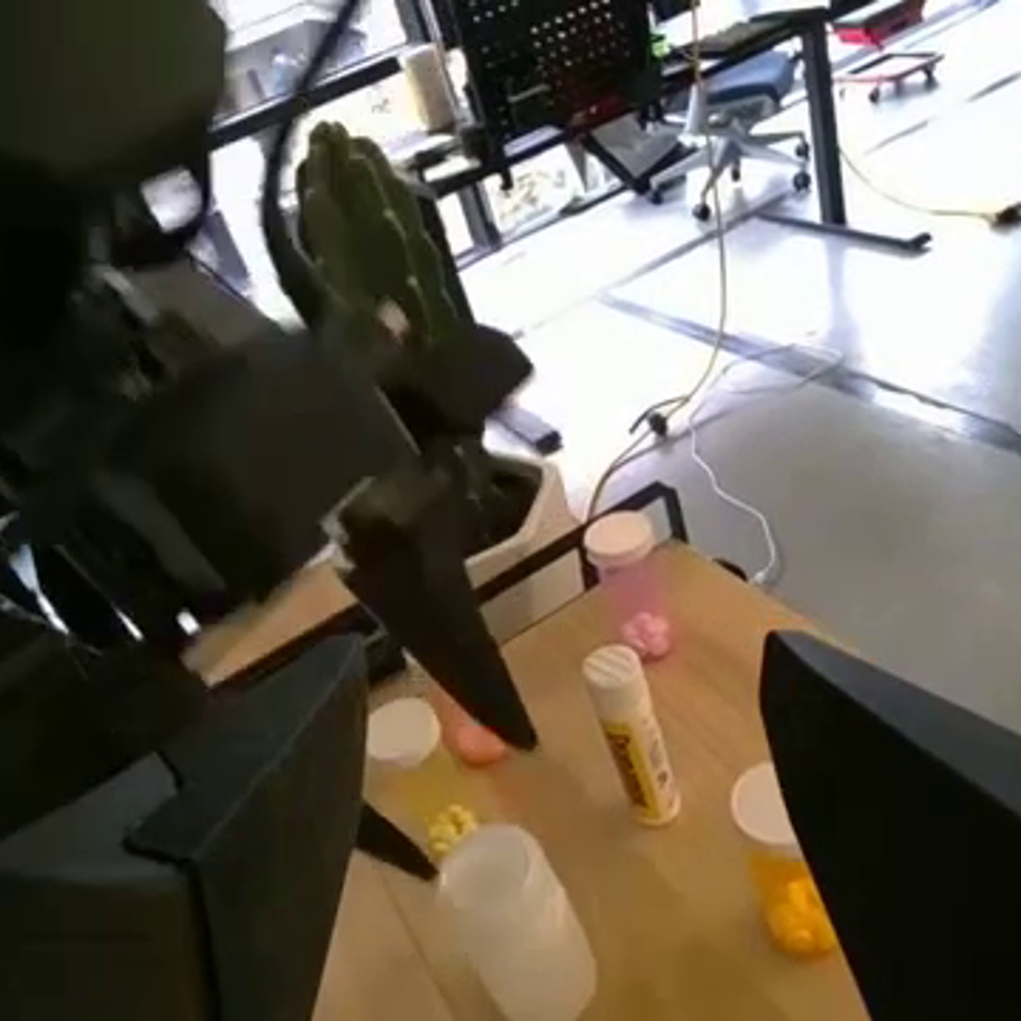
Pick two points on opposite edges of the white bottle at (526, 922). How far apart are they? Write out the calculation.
True size ≈ 3.3 cm
Opposite edges: (463, 954), (567, 902)
Size in pixels = √((567 - 463)² + (954 - 902)²) = 116 px
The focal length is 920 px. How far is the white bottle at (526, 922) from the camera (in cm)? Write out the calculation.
Distance from the camera = focal length × true size / size in pixels = 920 × 3.3 / 116 = 26.2 cm
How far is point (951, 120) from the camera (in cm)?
357.0
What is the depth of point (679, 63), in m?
2.365
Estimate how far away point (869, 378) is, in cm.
235.1
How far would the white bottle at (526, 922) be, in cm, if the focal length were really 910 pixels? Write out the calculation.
Distance from the camera = focal length × true size / size in pixels = 910 × 3.3 / 116 = 25.9 cm
